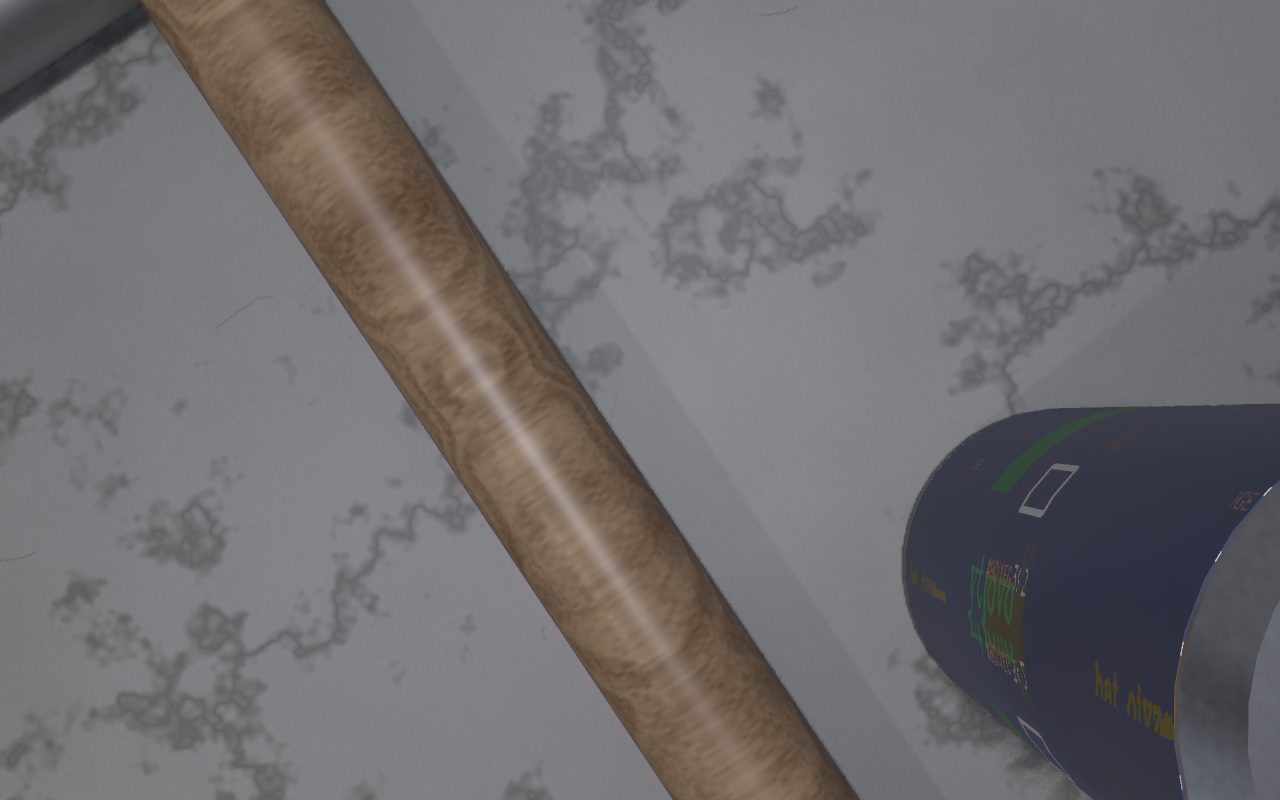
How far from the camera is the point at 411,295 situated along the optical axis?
227 millimetres

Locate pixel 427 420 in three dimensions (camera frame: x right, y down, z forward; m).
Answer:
(-0.033, 0.003, 0.232)

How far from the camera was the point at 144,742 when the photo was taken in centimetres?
25.1

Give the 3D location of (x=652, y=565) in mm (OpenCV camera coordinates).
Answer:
(2, 26, 228)

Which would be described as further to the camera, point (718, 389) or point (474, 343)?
point (718, 389)

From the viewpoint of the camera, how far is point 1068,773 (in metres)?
0.17

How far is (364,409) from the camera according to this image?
252 mm

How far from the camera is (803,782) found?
0.23m

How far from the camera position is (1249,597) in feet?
0.39

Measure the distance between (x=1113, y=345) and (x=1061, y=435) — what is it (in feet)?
0.20

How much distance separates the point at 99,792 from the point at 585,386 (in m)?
0.11

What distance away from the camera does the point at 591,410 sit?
0.770 ft

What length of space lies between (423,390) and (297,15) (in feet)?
0.20

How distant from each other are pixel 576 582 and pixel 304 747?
0.202 feet

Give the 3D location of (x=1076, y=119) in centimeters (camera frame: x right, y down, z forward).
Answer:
(7.5, -4.8, 25.3)

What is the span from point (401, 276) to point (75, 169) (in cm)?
6.8

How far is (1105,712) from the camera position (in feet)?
0.46

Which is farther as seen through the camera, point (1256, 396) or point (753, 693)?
point (1256, 396)

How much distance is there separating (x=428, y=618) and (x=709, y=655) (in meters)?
0.05

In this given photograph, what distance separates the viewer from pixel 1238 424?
14.8cm

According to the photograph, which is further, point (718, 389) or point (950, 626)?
point (718, 389)
